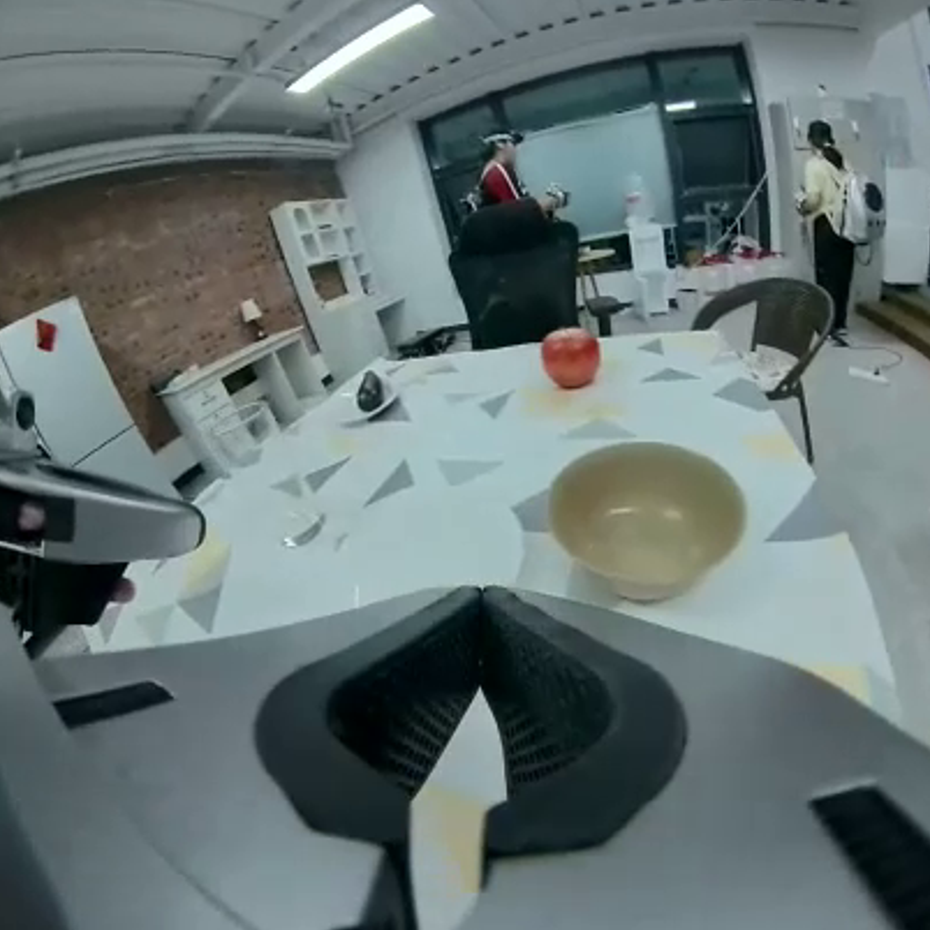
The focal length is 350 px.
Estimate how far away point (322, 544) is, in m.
0.29
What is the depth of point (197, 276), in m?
2.39
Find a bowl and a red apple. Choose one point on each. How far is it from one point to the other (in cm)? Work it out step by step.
Bowl: at (646, 514), depth ≈ 22.3 cm
Red apple: at (567, 355), depth ≈ 42.6 cm
Offset in the image plane ≈ 14.5 cm
Depth offset = 42.6 − 22.3 = 20.3 cm
Straight-line distance = √(offset in the image plane² + depth offset²) = √(14.5² + 20.3²) = 24.9 cm
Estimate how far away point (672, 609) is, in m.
0.17
